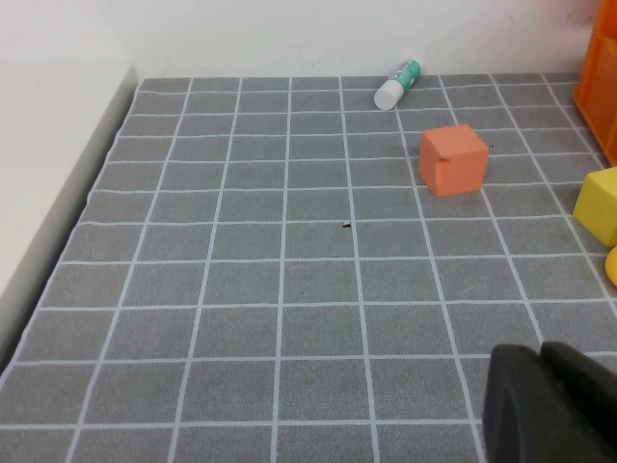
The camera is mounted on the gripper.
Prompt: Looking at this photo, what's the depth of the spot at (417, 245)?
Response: 39.4 centimeters.

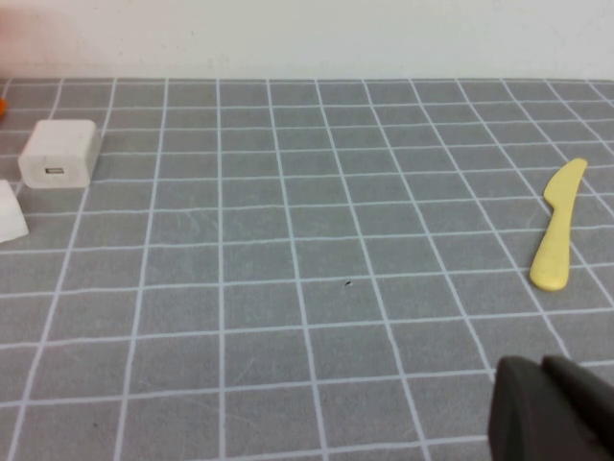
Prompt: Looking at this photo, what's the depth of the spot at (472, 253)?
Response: 41.5 centimeters.

